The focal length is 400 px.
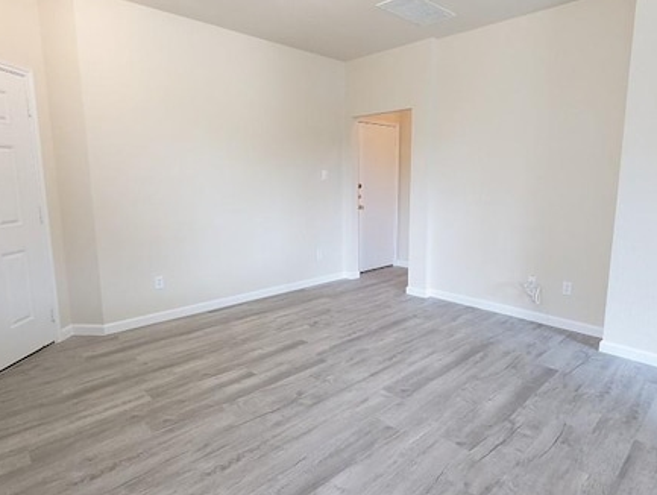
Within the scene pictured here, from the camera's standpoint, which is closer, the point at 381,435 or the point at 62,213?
the point at 381,435

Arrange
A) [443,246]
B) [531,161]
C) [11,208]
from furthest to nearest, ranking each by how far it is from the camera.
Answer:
[443,246]
[531,161]
[11,208]

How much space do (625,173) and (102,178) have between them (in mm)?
4072

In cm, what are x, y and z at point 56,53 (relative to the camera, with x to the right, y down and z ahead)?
(-213, -153, 316)

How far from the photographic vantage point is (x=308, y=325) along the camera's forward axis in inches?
144

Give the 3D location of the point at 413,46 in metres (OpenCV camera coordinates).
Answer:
(0.94, -2.20, 4.19)

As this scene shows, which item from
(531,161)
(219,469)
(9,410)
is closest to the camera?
(219,469)

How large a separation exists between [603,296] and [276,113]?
365 cm

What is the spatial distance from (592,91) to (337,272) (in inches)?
135

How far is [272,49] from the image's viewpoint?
4.25 m

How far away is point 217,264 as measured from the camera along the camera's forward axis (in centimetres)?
416

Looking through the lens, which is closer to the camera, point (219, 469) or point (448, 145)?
point (219, 469)

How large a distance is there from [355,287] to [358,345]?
1.74m

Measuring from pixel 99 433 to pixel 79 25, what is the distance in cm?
298

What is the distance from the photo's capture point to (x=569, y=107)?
3.25m

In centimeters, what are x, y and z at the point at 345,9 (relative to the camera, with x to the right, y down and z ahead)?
(15, -204, 331)

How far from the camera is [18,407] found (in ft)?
8.12

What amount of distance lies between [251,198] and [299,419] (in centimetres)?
263

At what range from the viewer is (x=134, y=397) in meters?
2.56

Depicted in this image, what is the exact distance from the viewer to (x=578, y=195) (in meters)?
3.29

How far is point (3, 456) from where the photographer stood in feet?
6.75

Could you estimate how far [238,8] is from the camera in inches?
131

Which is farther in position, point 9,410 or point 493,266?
point 493,266
